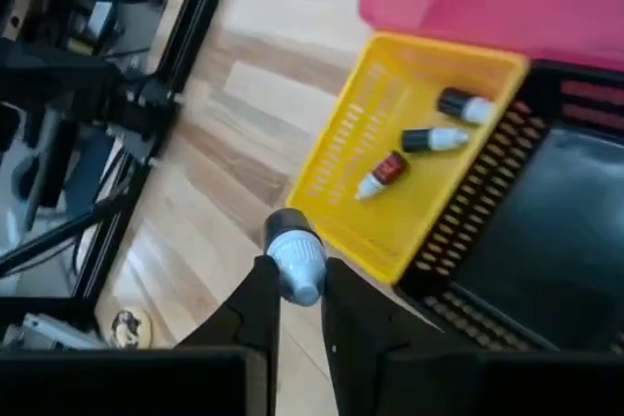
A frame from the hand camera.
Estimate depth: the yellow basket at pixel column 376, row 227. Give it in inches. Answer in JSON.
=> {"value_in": 12.2}
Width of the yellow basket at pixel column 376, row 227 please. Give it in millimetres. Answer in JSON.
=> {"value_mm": 152}
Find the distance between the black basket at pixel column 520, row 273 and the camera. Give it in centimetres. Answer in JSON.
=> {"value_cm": 23.9}
